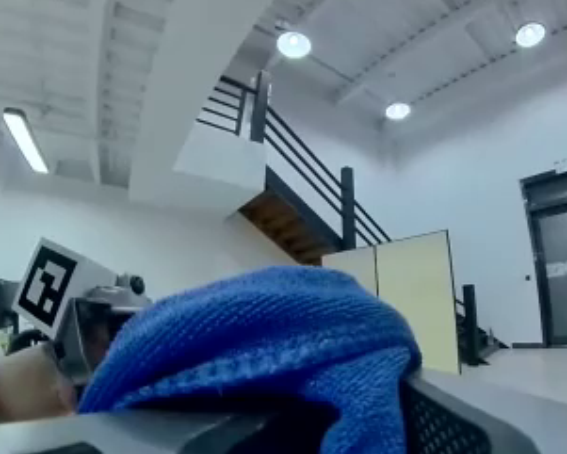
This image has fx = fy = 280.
What distance separates point 500,189 from point 215,70 in meters? Answer: 5.25
I need to know if point 204,153 is closer than 6.6 meters to the camera. Answer yes or no. Answer: yes
In terms of distance from the camera, by what margin does point 166,236 exceed point 215,70 in meters? Answer: 2.53
When you look at this photo, can you tell me which of the two, point 464,330 or point 402,46, is positioned farther away from the camera that took it? Answer: point 402,46
Please compute the straight-line distance between point 402,46 and point 464,330. Answer in meters. Answer: 5.43
In terms of depth, which comes first from the camera: point 500,189 or point 543,313? Answer: point 543,313
